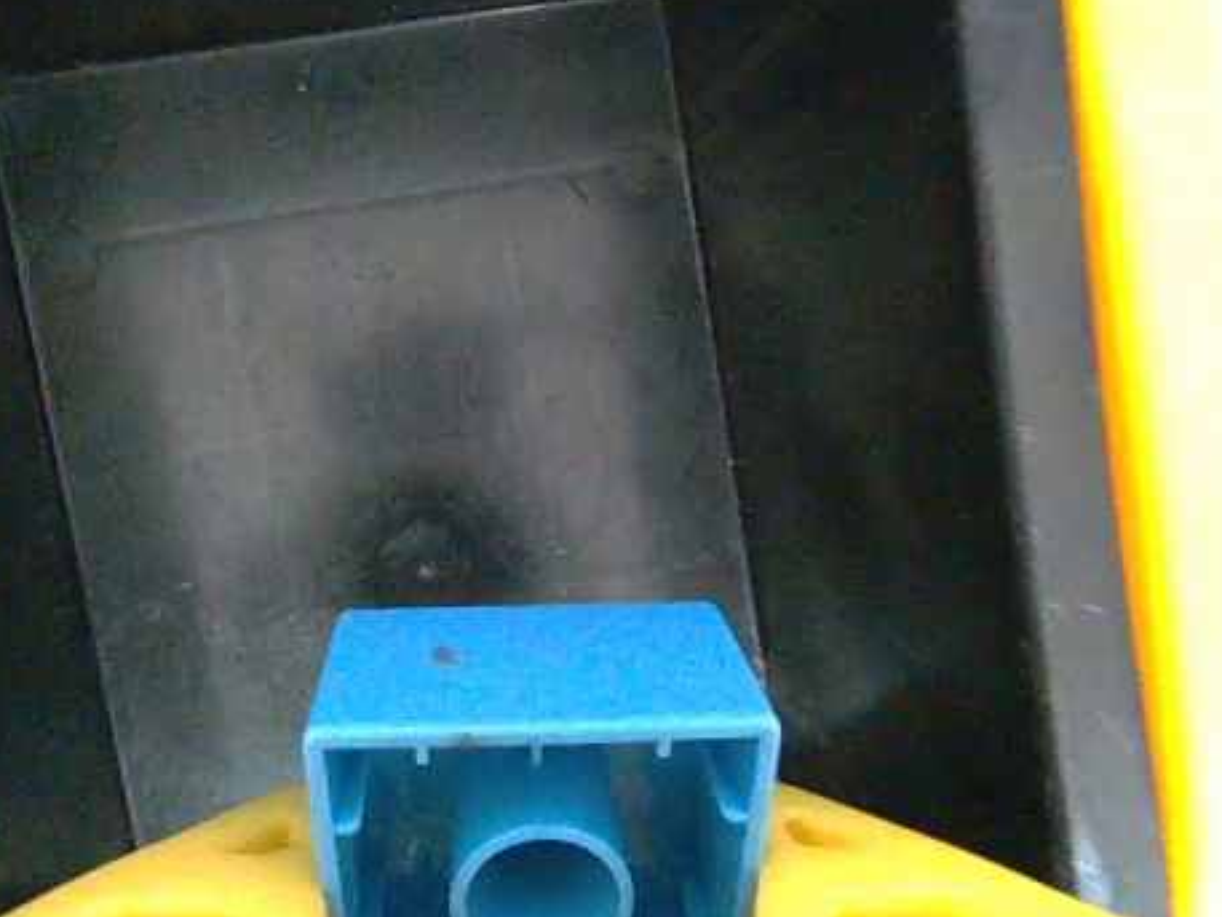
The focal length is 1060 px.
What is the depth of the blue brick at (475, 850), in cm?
7.0
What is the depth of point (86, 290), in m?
0.148
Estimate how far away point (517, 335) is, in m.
0.154
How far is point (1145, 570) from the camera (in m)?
0.087
